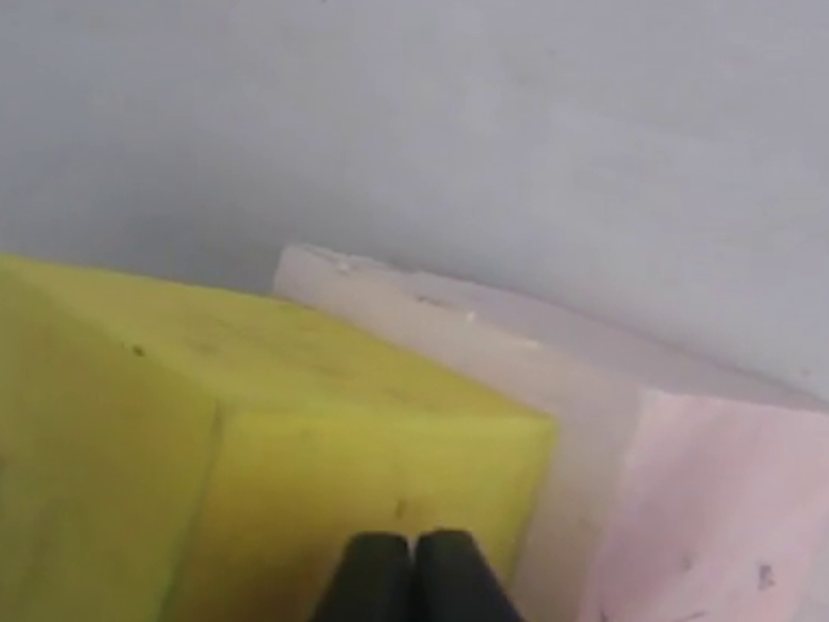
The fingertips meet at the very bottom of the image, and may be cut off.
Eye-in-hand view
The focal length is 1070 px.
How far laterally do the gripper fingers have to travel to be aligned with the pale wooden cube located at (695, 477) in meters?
Looks like 0.042 metres right.
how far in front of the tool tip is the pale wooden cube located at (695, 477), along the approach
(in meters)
Approx. 0.038 metres.
